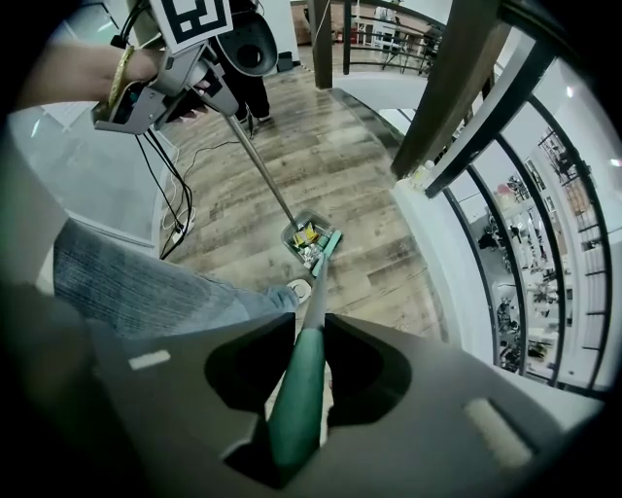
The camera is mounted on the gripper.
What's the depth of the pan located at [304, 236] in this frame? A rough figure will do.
74 cm.
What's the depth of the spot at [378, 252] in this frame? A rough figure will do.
72 cm.
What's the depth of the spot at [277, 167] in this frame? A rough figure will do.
91 cm.
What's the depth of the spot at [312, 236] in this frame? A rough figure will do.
72 cm.
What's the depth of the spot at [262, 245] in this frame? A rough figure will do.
79 cm.
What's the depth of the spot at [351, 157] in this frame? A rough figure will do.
88 cm.
